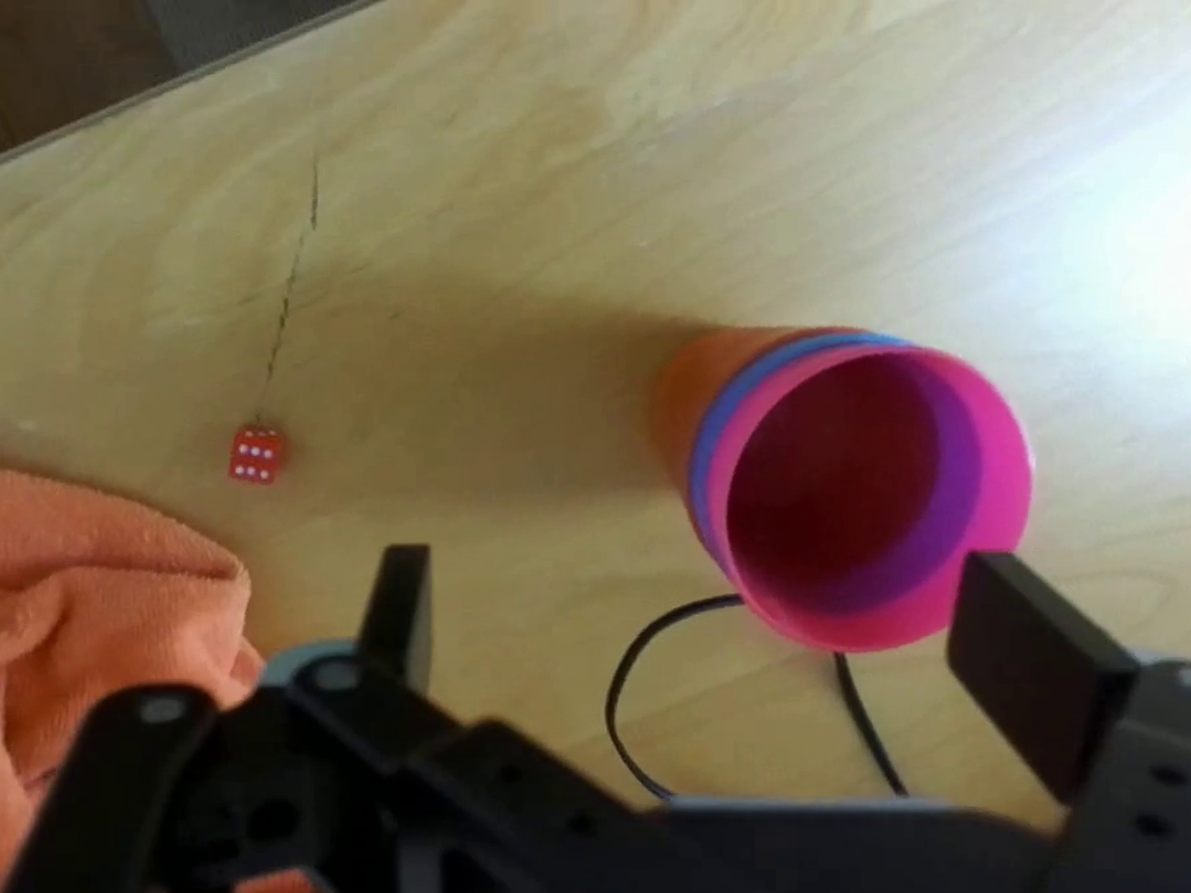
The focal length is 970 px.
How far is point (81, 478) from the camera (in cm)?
33.4
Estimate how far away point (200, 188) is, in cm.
31.1
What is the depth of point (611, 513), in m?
0.354
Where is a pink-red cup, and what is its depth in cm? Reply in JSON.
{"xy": [868, 461], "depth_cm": 31.6}
